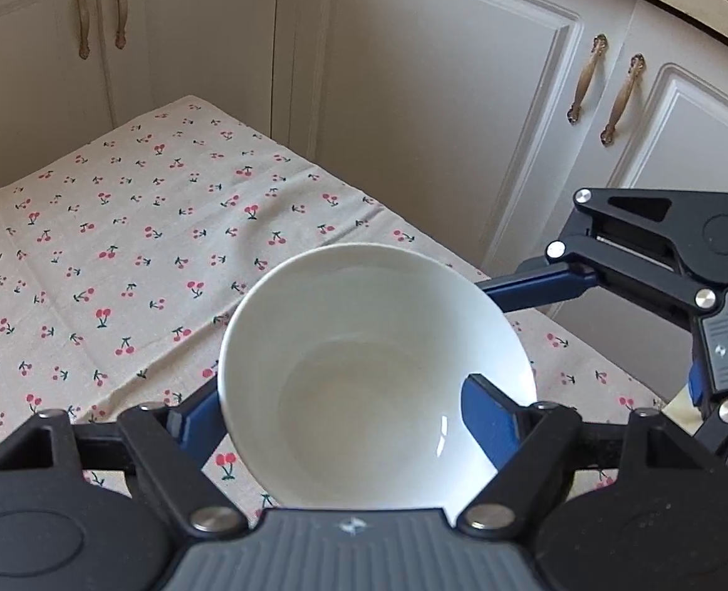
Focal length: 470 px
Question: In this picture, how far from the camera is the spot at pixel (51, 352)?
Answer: Approximately 27.8 cm

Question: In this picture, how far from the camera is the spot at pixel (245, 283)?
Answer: Approximately 33.9 cm

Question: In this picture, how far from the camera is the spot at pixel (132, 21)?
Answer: Approximately 57.7 cm

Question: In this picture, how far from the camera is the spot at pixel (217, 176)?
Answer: Approximately 41.6 cm

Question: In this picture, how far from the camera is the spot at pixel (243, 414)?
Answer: Approximately 13.9 cm

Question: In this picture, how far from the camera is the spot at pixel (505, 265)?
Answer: Approximately 83.1 cm

